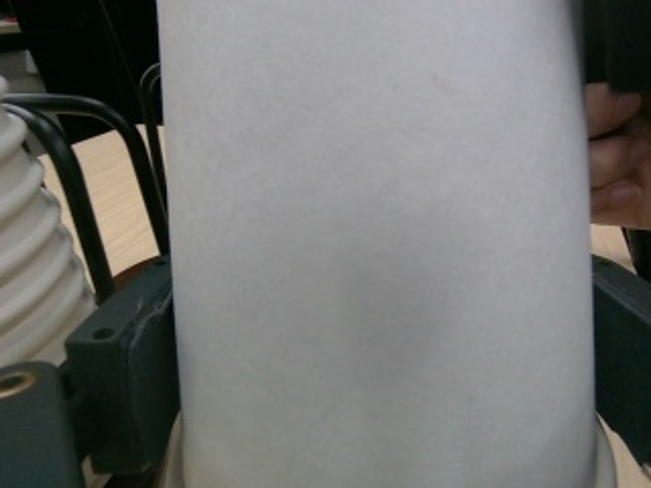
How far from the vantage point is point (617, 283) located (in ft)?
0.253

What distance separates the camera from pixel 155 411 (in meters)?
0.073

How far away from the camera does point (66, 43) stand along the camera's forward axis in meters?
1.138

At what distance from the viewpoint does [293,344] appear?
0.060 m

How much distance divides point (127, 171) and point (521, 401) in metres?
0.472

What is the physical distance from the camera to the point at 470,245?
2.22 inches

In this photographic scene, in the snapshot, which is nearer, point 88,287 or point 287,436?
point 287,436

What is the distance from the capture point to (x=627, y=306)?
2.77 inches

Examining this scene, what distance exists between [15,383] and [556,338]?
7.7 centimetres

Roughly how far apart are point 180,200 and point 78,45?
1.372 m

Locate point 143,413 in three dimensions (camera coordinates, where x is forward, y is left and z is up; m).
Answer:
(0.070, 0.029, -0.027)

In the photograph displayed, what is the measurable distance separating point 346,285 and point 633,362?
5.0cm

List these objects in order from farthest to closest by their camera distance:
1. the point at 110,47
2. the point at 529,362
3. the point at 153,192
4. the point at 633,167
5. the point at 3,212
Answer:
the point at 110,47, the point at 153,192, the point at 633,167, the point at 3,212, the point at 529,362

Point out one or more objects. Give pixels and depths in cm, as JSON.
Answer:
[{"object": "cup", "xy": [371, 245], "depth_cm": 5.6}]

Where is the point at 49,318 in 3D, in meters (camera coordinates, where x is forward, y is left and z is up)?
(0.127, 0.079, -0.021)

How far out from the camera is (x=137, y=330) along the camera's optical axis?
0.227ft

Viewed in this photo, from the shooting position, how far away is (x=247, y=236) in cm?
6.0

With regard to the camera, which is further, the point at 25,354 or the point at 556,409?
the point at 25,354
